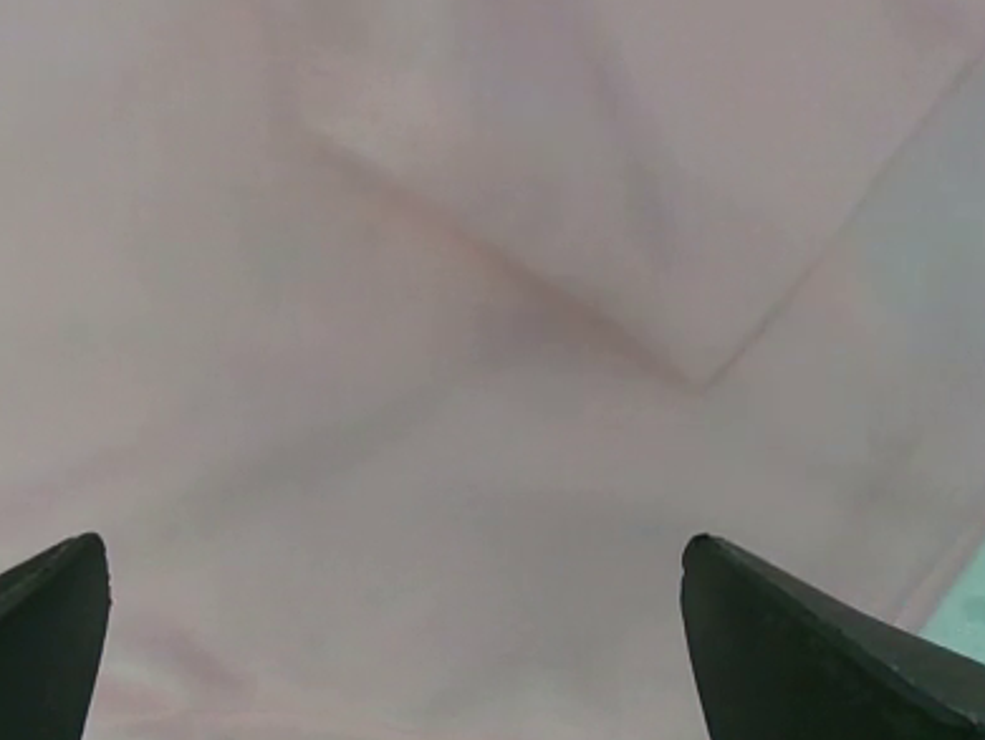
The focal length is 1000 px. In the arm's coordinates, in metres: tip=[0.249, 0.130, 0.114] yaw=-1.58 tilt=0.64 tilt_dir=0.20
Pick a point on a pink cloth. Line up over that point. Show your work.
Pink cloth: at (400, 220)
Going straight down, the gripper lands at: (461, 406)
Error right in the picture: about -0.015 m
Error up in the picture: about 0.046 m
Picture right, in the arm's axes = (cos(yaw), sin(yaw)) = (cos(-1.58), sin(-1.58)) = (-0.009, -1.000)
Picture up, in the arm's axes = (-sin(yaw), cos(yaw)) = (1.000, -0.009)
Move = error right * picture right + error up * picture up = -0.015 * (-0.009, -1.000) + 0.046 * (1.000, -0.009) = (0.046, 0.015) m
Target = tip + move = (0.249, 0.130) + (0.046, 0.015) = (0.295, 0.145) m
Distance to move = sqrt(0.046^2 + 0.015^2) = 0.048 m
Already lined up (within 0.02 m)? 0.048 >= 0.02, so no
